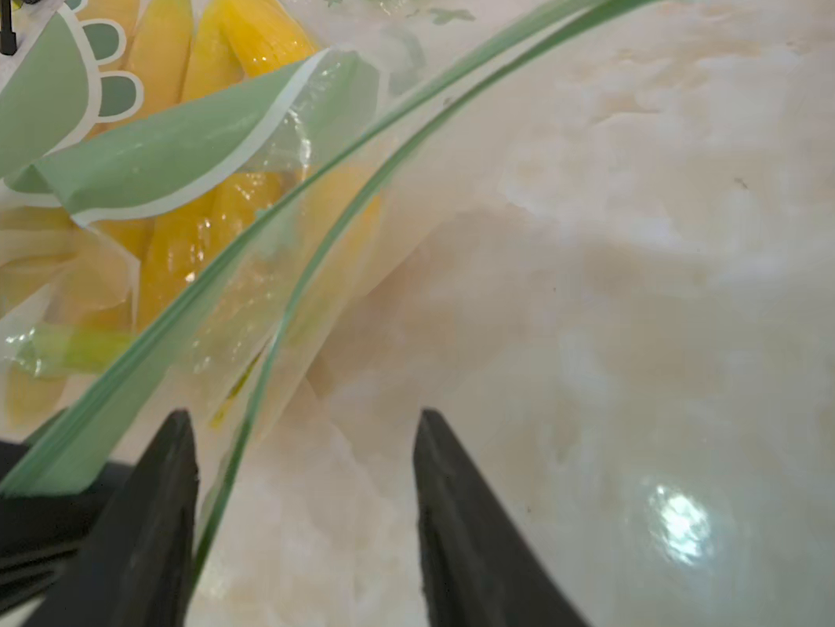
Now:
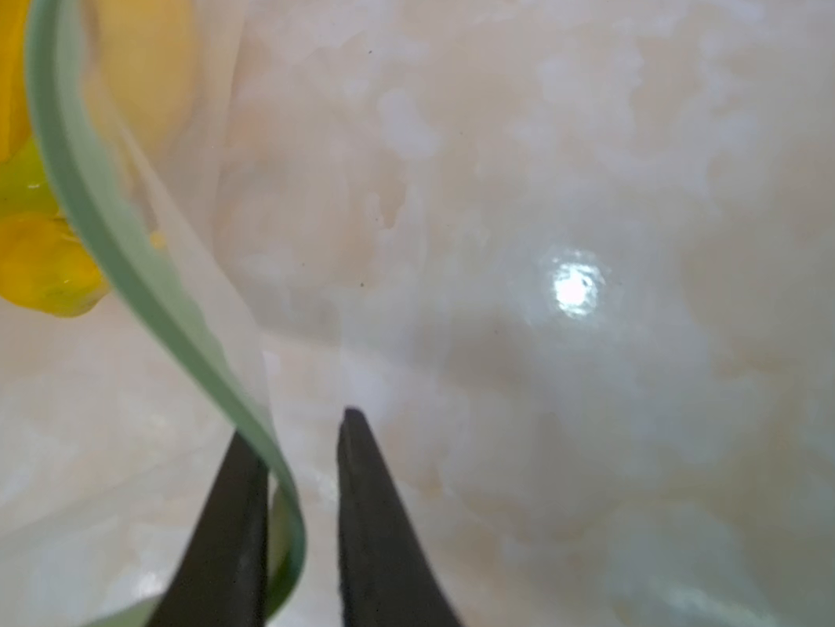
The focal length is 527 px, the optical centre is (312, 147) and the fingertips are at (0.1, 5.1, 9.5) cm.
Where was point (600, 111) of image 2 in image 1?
[784, 417]
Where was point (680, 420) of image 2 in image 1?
out of view
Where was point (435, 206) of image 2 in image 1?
[608, 458]
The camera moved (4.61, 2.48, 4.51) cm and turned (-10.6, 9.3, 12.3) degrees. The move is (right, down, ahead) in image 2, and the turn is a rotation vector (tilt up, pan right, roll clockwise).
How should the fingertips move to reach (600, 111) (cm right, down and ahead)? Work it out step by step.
Same point in image 1: (784, 417)
Lens distortion: small, but non-square pixels can throw off triangulation
Depth by eye ≈ 15.0 cm
Right of the camera = (x − centre x) × depth / focal length = (600 − 312) × 15.0 / 527 = 8.2 cm
Down from the camera = (y − centre y) × depth / focal length = (111 − 147) × 15.0 / 527 = -1.0 cm
From the fingertips = (right, down, depth) − fingertips = (8.2, -1.0, 15.0) − (0.1, 5.1, 9.5) = (8.1, -6.1, 5.5) cm
If I closed now, would that point be between the fingertips? no
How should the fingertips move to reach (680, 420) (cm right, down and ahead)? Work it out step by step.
Same point in image 1: out of view, so can't triangulate
Depth by eye ≈ 12.4 cm
Right of the camera ≈ 8.7 cm
Down from the camera ≈ 6.0 cm
From the fingertips = (right, down, depth) − fingertips = (8.7, 6.0, 12.4) − (0.1, 5.1, 9.5) = (8.6, 0.9, 2.9) cm
If I closed now, would that point be between the fingertips? no
